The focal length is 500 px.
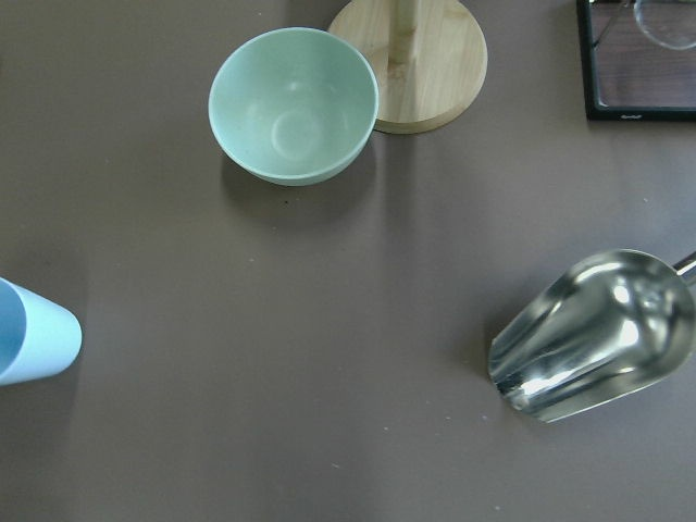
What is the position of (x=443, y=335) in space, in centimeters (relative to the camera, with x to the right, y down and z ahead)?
(7.5, 6.1, 40.1)

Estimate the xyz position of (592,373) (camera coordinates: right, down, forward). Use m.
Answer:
(0.176, 0.083, 0.364)

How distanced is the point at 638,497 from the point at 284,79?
43.3cm

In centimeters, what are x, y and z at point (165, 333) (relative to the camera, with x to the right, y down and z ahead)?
(-15.0, 6.1, 41.2)

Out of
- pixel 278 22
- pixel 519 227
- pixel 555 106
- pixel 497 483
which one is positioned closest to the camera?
pixel 497 483

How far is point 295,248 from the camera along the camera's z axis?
42.5cm

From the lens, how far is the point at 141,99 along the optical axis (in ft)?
1.541

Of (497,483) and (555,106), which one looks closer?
(497,483)

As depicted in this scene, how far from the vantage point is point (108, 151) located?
45.7cm

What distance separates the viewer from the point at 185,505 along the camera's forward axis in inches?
14.87

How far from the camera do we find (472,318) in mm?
403

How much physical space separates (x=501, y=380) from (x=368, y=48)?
311mm

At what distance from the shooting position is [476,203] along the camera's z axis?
1.402ft

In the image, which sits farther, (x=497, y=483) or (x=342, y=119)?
(x=342, y=119)

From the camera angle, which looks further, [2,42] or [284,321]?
[2,42]

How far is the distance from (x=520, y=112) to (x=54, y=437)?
0.473 metres

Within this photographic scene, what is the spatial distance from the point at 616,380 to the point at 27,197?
50.8 cm

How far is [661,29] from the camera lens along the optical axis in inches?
17.84

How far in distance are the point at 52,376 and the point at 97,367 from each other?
0.037 metres

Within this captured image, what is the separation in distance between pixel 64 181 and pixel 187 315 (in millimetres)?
173

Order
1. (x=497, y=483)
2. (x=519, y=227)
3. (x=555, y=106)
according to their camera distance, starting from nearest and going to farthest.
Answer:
(x=497, y=483), (x=519, y=227), (x=555, y=106)

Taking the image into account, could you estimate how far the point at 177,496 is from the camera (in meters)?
0.379

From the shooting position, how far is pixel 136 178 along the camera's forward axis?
17.67 inches
